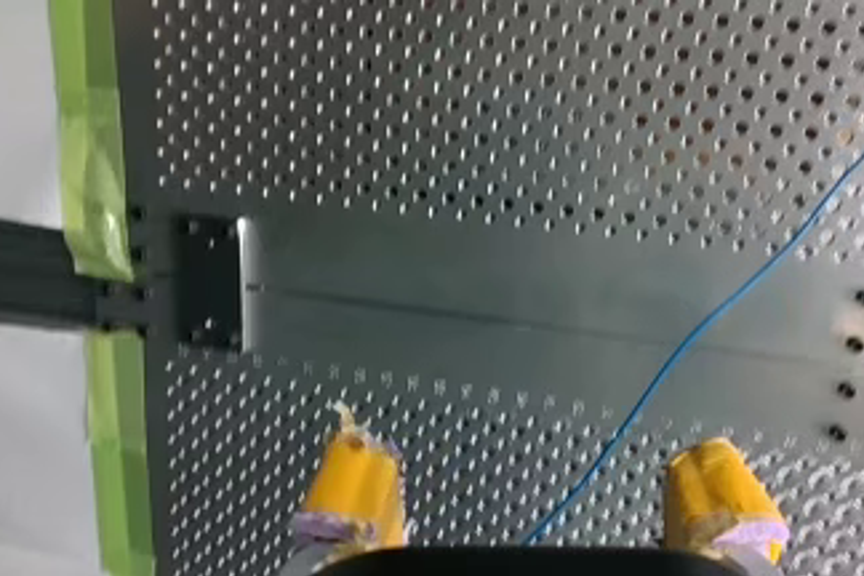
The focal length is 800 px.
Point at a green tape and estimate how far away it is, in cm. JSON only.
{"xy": [86, 161], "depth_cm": 57.5}
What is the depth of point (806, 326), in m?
0.503
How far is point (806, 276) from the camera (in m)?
0.496
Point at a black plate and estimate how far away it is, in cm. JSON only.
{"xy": [206, 284], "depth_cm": 57.9}
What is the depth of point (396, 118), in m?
0.524
